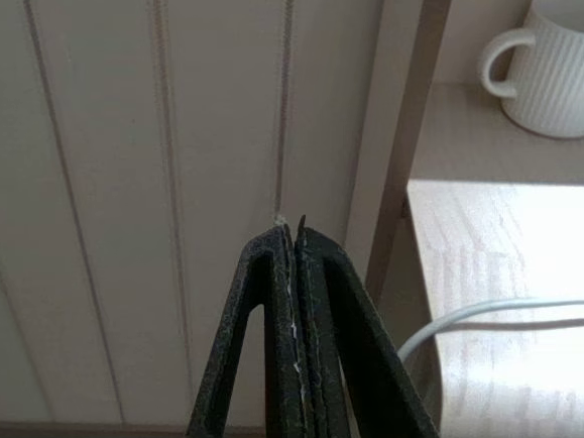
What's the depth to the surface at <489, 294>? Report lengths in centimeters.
Close to 42.9 centimeters.
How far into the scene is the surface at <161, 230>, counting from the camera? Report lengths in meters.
It's 0.759 meters away.
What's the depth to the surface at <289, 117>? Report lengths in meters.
Somewhere near 0.667 meters.
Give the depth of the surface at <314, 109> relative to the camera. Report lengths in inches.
Maybe 26.1 inches.
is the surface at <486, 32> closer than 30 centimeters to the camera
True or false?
False
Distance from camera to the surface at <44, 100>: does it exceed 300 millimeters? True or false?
True
